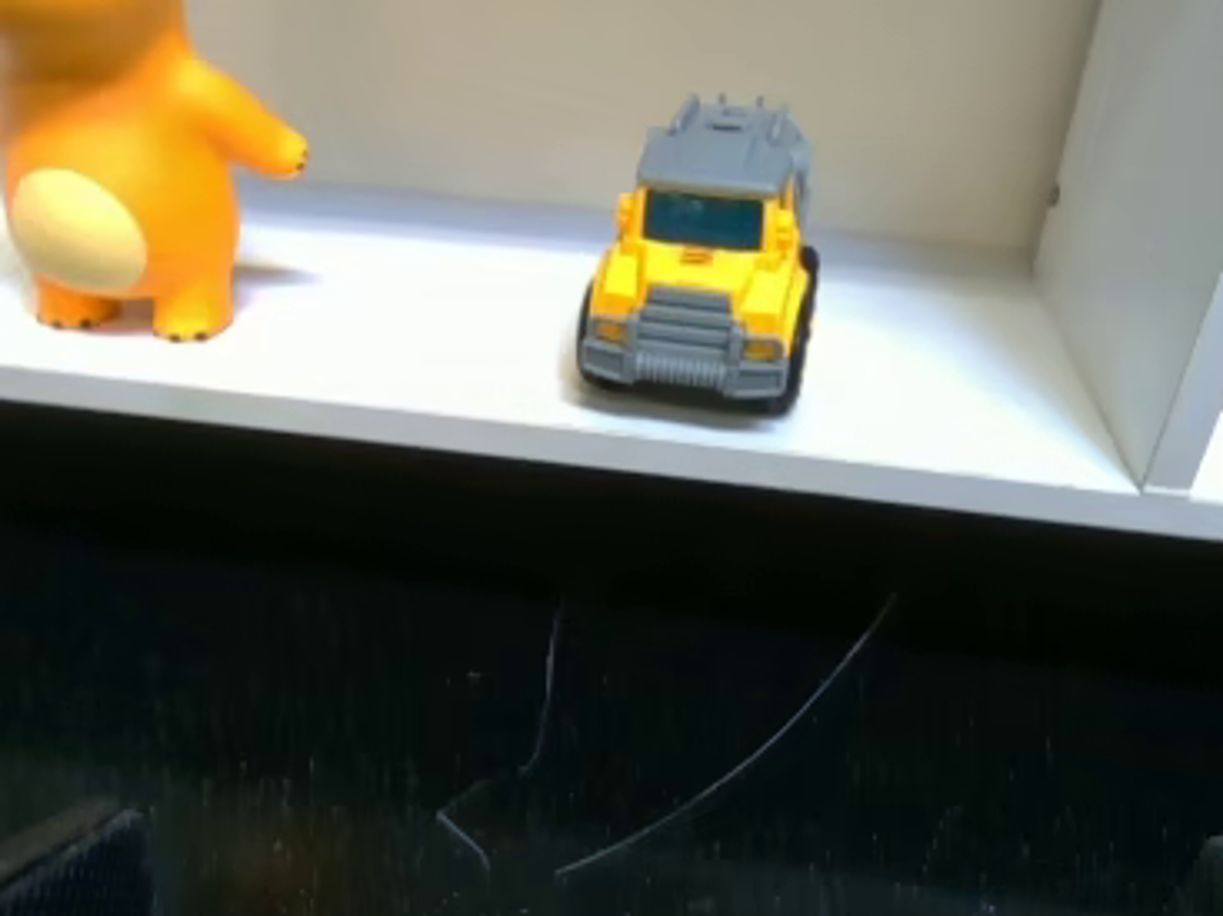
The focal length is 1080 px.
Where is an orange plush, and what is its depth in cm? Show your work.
Position in the image: (124, 124)
Opposite edges: (1, 167), (232, 80)
Apparent size = √((232 − 1)² + (167 − 80)²) = 247 px
Actual size ≈ 7.0 cm
Distance = focal length × actual size / apparent size = 1080 × 7.0 / 247 = 30.6 cm
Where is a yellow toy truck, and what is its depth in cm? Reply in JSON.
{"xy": [704, 291], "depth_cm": 28.0}
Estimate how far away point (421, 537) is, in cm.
41.5
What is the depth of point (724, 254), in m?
0.285
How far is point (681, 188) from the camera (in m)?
0.282
